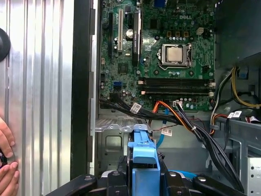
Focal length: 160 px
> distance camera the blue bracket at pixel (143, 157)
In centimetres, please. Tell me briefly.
Roughly 12.5 cm from the viewpoint.
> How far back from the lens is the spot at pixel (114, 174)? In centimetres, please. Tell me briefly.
Depth: 11.2 cm.
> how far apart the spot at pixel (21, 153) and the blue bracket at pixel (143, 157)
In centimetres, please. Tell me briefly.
Close to 35.1 cm.
